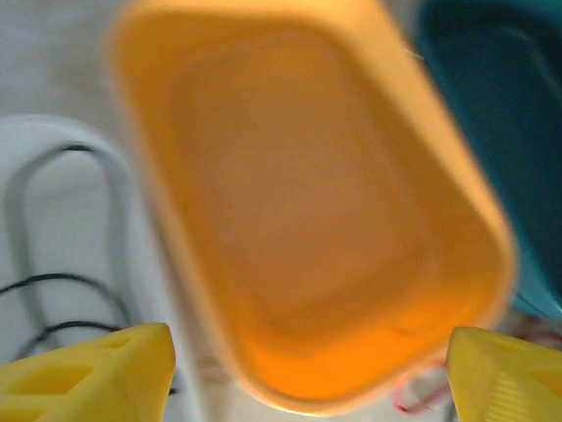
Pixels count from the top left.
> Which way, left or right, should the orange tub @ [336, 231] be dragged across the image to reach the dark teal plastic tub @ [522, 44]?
right
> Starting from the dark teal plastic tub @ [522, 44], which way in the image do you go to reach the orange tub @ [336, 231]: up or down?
down
